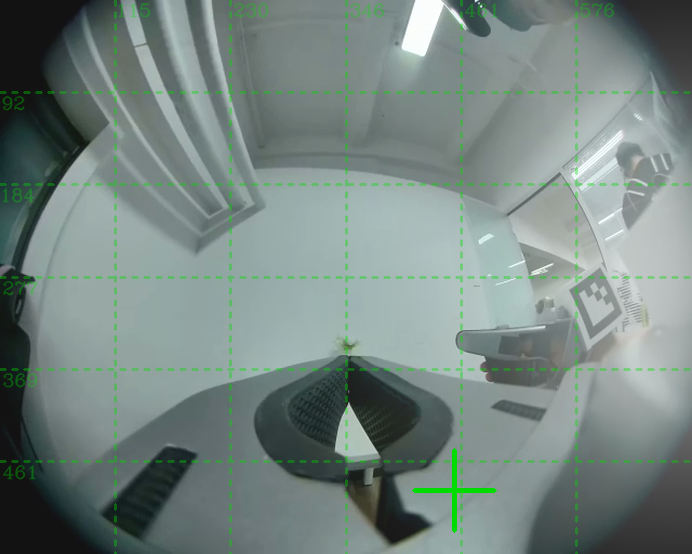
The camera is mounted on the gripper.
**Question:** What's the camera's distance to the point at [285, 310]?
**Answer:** 3 feet or so.

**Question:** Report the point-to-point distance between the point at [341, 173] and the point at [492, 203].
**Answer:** Roughly 7 feet.

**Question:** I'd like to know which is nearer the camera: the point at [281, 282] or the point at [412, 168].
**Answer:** the point at [281, 282]

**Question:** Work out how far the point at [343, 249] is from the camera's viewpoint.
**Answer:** 4 feet.

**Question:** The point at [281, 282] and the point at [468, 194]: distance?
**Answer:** Approximately 8 feet.

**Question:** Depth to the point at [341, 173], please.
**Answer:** About 5 feet from the camera.

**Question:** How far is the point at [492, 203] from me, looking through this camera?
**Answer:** Somewhere near 6 feet.

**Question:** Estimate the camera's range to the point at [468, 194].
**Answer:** I'd estimate 6 feet.

